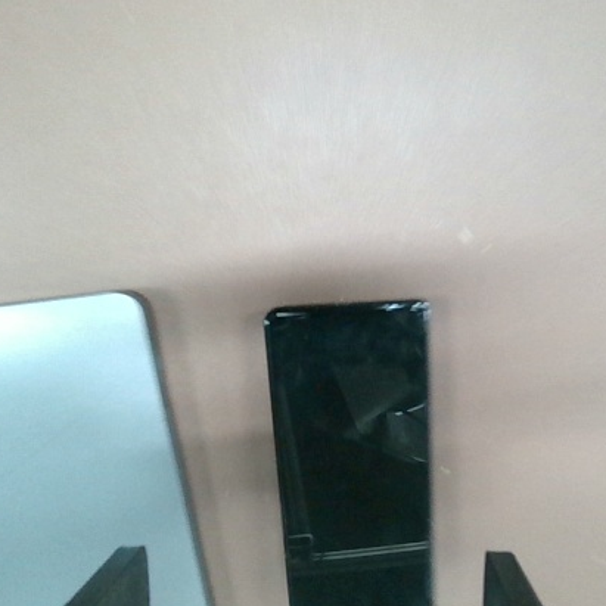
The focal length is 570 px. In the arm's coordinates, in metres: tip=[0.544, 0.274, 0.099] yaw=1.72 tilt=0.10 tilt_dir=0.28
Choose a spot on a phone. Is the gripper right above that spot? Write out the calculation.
Phone: pixel (348, 364)
Going straight down, the gripper lands at: (331, 446)
Gap right in the picture ≈ 0.009 m
Gap up in the picture ≈ 0.037 m
Picture right, in the arm's axes = (cos(yaw), sin(yaw)) = (cos(1.72), sin(1.72)) = (-0.149, 0.989)
Picture up, in the arm's axes = (-sin(yaw), cos(yaw)) = (-0.989, -0.149)
Move = gap right × picture right + gap up × picture up = 0.009 × (-0.149, 0.989) + 0.037 × (-0.989, -0.149) = (-0.038, 0.003) m
Target = tip + move = (0.544, 0.274) + (-0.038, 0.003) = (0.506, 0.277) m
Length of the move = √((-0.038)² + 0.003²) = 0.038 m
Lined up (within 0.02 m)? 0.038 ≥ 0.02, so no
